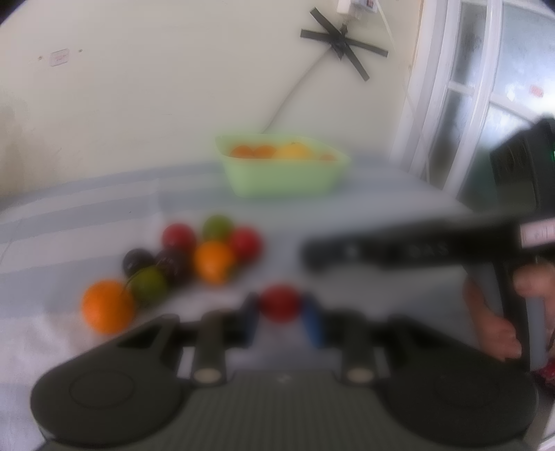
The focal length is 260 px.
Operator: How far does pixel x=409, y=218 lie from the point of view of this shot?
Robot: roughly 12.8 in
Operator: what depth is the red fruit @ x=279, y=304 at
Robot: roughly 5.4 in
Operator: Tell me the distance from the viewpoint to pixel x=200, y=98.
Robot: roughly 14.5 in
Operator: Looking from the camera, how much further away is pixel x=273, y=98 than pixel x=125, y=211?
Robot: roughly 6.5 in
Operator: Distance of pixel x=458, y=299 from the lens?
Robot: roughly 8.2 in
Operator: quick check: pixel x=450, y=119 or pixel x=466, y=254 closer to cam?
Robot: pixel x=466, y=254
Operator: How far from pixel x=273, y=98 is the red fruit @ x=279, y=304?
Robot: roughly 16.1 in
